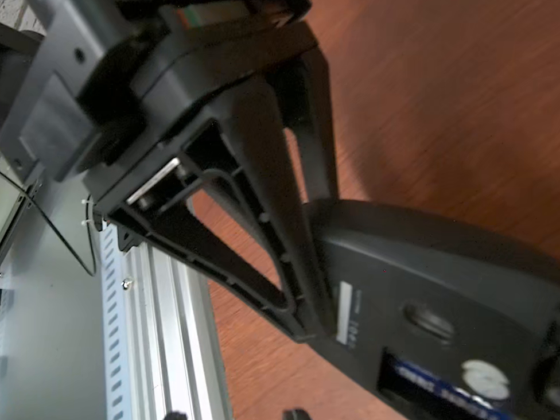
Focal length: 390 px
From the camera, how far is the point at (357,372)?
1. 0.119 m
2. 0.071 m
1. 0.119 m

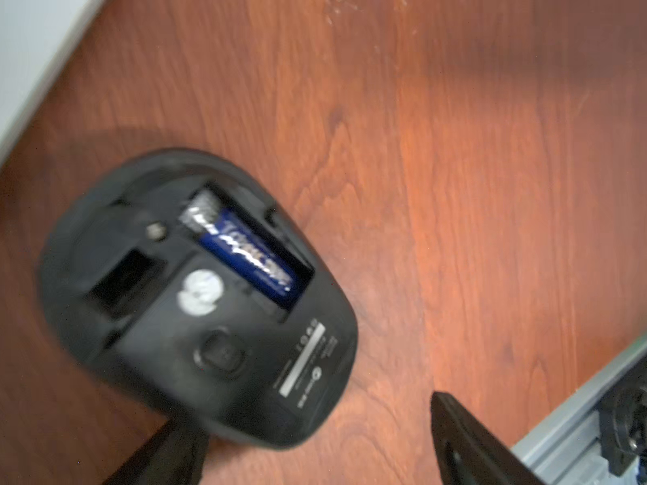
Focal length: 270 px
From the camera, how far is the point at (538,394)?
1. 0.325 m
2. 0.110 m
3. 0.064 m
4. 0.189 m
4. 0.189 m

